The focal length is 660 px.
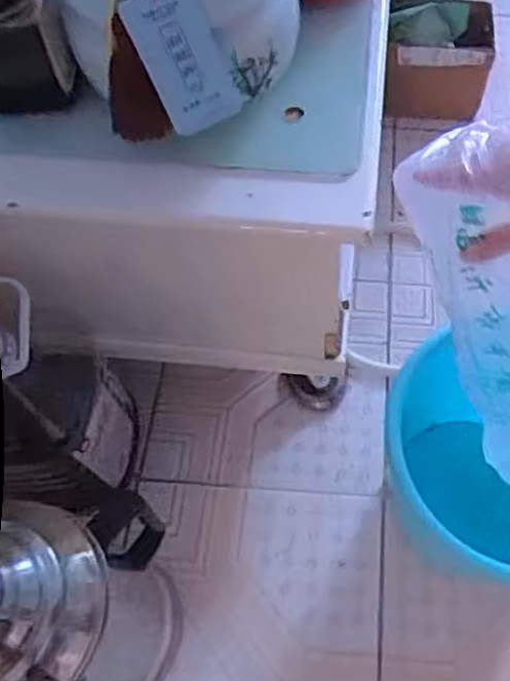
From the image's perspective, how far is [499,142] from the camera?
44.2 cm

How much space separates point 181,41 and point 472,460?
443 millimetres

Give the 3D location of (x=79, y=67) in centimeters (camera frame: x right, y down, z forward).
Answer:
(-13.0, -20.5, 49.1)

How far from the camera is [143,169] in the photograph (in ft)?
1.66

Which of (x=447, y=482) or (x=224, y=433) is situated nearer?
(x=447, y=482)

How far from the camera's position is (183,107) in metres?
0.44

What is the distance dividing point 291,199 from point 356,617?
48.7cm

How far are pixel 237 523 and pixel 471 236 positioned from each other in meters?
0.48

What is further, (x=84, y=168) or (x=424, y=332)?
(x=424, y=332)

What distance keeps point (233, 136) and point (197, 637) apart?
53.1 cm

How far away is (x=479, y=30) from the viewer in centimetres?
90.5

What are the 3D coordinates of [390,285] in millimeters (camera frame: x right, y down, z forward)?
(191, -79, 912)

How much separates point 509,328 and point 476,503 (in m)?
0.21

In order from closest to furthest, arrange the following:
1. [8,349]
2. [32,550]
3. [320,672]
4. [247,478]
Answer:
[32,550]
[8,349]
[320,672]
[247,478]

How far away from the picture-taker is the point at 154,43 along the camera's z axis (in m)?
0.42

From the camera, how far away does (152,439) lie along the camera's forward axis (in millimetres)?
835

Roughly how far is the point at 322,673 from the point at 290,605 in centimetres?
7.2

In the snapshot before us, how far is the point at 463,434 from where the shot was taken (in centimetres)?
62.7

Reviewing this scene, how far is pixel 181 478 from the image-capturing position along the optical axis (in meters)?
0.82

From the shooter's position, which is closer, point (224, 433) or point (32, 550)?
point (32, 550)

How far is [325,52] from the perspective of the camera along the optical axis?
1.741 ft

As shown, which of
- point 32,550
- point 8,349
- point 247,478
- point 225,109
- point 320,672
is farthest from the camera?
point 247,478

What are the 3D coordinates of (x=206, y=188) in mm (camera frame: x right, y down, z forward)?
(-36, -116, 499)
